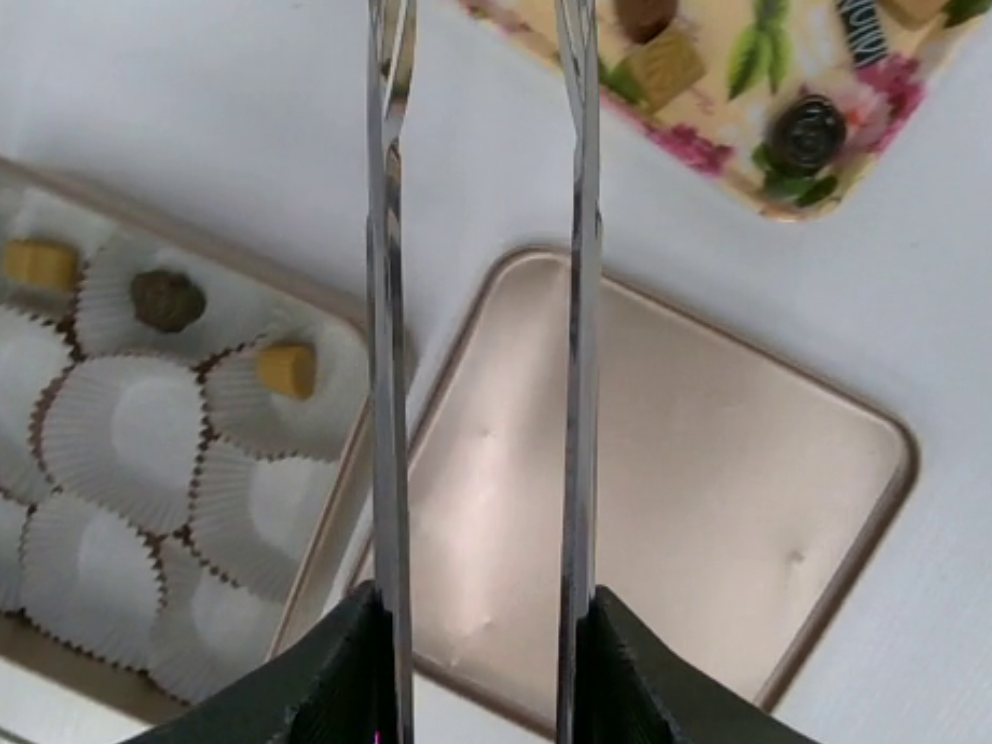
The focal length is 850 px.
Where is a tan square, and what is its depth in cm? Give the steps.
Location: (665, 65)
Edge pixels: (639, 84), (694, 49)
Size in the image = √((694 - 639)² + (84 - 49)²) = 65 px
Real size ≈ 2.1 cm
Depth = focal length · real size / size in the image = 850 · 2.1 / 65 = 27.5 cm
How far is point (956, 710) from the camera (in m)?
0.35
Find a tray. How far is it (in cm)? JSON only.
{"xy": [751, 486], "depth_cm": 34.1}
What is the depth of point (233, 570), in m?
0.35
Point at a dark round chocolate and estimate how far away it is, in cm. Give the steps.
Location: (167, 302)
Edge pixels: (132, 301), (205, 301)
Size in the image = 205 - 132 = 73 px
Real size ≈ 2.9 cm
Depth = focal length · real size / size in the image = 850 · 2.9 / 73 = 33.8 cm
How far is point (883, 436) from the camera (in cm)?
33.0
